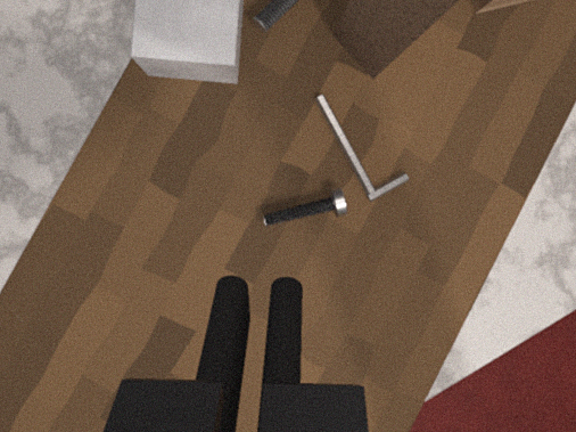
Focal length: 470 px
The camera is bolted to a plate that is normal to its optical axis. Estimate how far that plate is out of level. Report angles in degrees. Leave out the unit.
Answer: 5
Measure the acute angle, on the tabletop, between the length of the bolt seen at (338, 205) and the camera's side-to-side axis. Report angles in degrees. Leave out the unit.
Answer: 14
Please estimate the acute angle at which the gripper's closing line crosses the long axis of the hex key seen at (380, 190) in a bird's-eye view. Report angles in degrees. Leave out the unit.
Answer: 60
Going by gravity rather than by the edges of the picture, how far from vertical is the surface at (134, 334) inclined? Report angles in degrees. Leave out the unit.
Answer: 90
